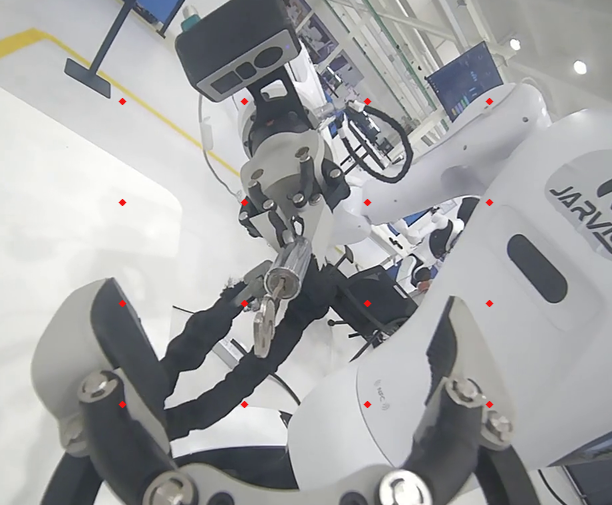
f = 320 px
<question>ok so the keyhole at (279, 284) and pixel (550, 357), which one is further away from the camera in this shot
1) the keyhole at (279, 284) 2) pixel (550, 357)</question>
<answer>2) pixel (550, 357)</answer>
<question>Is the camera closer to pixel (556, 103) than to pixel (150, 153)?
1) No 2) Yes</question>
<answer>1) No</answer>
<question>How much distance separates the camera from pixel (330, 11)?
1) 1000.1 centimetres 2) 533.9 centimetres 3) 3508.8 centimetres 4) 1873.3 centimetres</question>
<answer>2) 533.9 centimetres</answer>
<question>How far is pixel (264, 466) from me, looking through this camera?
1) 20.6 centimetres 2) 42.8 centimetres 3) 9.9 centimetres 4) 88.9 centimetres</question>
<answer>4) 88.9 centimetres</answer>
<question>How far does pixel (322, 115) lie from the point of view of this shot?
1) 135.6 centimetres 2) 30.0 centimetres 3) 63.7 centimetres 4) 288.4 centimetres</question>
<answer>2) 30.0 centimetres</answer>
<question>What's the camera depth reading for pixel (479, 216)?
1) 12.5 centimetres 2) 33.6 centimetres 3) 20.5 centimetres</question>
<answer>2) 33.6 centimetres</answer>
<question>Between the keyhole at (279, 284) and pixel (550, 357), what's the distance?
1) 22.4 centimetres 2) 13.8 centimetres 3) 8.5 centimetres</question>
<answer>1) 22.4 centimetres</answer>
